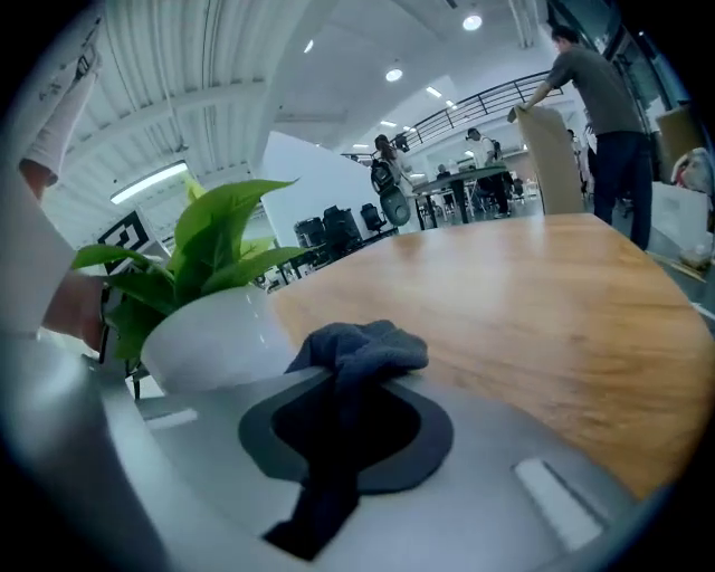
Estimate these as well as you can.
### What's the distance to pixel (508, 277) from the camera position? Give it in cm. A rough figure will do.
21cm

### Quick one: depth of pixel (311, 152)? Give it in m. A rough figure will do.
3.56m

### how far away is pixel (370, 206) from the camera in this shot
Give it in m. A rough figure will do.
4.78m

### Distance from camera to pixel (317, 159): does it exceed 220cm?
yes

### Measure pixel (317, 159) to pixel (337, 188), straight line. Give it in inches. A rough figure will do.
36in

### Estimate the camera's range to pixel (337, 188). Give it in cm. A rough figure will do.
413cm

